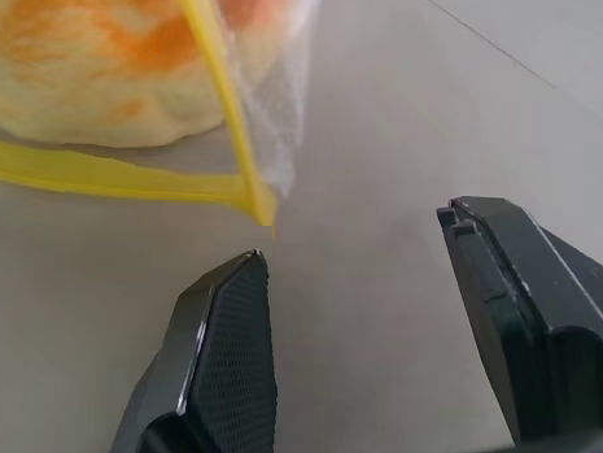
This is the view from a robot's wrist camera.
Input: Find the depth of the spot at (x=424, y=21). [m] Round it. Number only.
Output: 0.17
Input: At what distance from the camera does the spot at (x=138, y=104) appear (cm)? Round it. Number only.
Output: 11
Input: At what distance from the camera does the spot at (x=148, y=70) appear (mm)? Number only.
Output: 104
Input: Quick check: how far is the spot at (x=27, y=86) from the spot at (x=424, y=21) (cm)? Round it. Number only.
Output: 13
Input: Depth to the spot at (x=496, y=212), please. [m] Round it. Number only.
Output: 0.08
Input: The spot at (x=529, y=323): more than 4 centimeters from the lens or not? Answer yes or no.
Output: Yes
